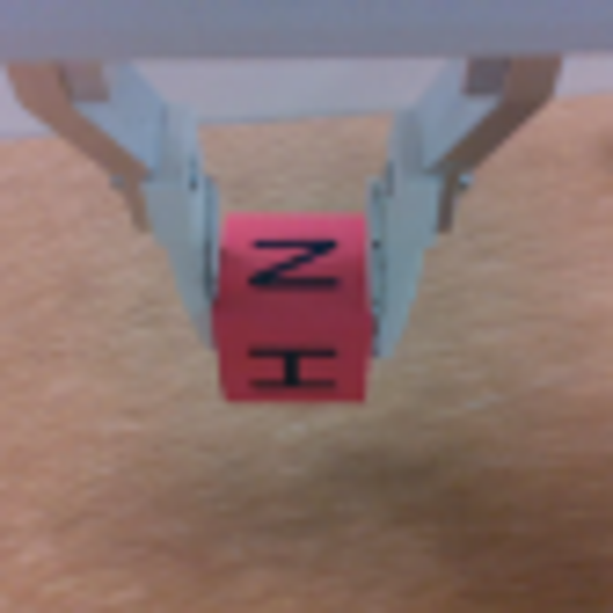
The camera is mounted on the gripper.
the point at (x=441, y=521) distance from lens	0.257 m.
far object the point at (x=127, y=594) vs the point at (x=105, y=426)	The point at (x=105, y=426).
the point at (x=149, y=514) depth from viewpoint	0.252 m.
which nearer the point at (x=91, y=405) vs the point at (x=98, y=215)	The point at (x=91, y=405).
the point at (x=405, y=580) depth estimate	0.243 m.
